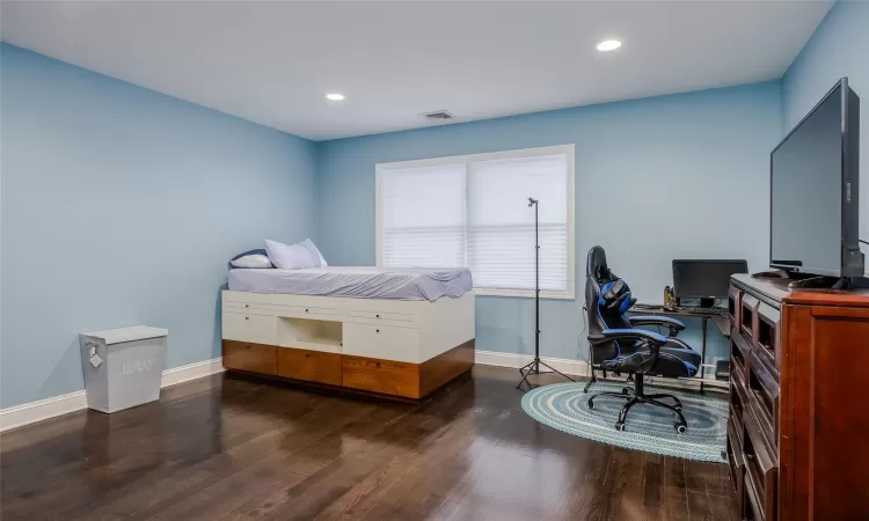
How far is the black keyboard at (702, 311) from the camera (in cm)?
358.2
